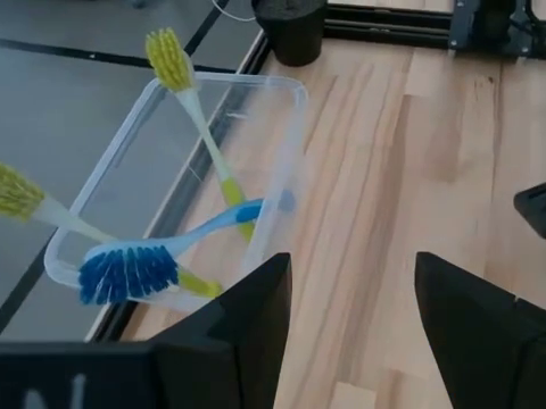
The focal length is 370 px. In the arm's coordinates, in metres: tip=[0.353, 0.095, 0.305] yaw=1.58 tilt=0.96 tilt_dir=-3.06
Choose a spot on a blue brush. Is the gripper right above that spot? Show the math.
Blue brush: pixel (127, 270)
Going straight down, the gripper lands at: (366, 406)
Offset right in the image ~ -0.169 m
Offset up in the image ~ 0.071 m
Image right, in the arm's axes = (cos(yaw), sin(yaw)) = (cos(1.58), sin(1.58)) = (-0.009, 1.000)
Image up, in the arm's axes = (-sin(yaw), cos(yaw)) = (-1.000, -0.009)
Move = offset right * image right + offset up * image up = -0.169 * (-0.009, 1.000) + 0.071 * (-1.000, -0.009) = (-0.069, -0.170) m
Goal = tip + move = (0.353, 0.095) + (-0.069, -0.170) = (0.284, -0.075) m
Distance to move = sqrt((-0.069)**2 + (-0.170)**2) = 0.183 m
Lined up (within 0.02 m)? 0.183 >= 0.02, so no
